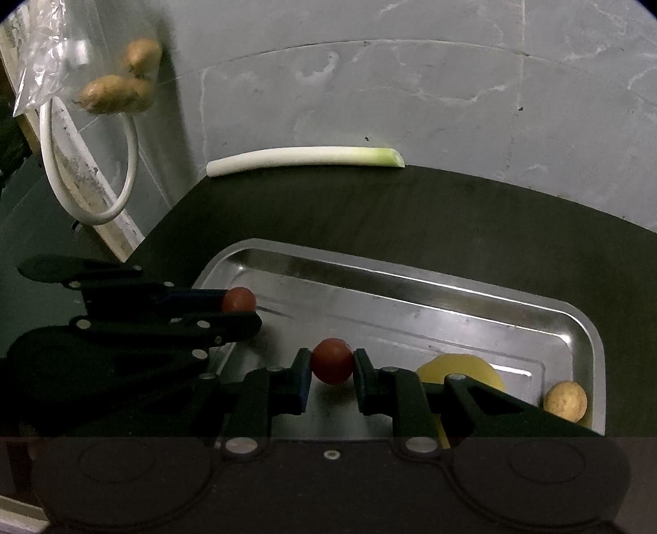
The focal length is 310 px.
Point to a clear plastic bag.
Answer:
(53, 54)

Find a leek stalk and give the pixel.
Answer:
[303,157]

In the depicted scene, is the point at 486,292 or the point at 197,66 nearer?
the point at 486,292

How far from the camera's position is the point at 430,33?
180mm

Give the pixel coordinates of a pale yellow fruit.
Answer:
[463, 368]

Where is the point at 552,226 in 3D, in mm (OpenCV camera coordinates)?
(192, -51, 214)

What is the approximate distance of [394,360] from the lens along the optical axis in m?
0.177

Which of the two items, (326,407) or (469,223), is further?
(469,223)

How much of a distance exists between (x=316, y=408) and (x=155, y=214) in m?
0.555

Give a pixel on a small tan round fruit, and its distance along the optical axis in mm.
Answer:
(565,400), 120 mm

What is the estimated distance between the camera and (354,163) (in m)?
0.303

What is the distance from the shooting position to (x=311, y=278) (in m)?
0.221

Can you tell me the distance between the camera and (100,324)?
103mm

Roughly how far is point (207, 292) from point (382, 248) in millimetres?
131

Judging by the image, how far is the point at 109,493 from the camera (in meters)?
0.033

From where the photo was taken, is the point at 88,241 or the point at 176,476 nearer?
the point at 176,476

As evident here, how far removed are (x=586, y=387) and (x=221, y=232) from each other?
1.056 feet

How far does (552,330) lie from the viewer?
0.526 ft

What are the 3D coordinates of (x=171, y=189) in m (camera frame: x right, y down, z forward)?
(-0.307, -0.183, 0.509)

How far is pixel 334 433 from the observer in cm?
15.7

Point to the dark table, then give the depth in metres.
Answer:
(410, 214), 0.250 metres

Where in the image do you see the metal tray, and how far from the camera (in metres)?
[410,283], 0.191 metres

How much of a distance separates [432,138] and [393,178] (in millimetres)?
57
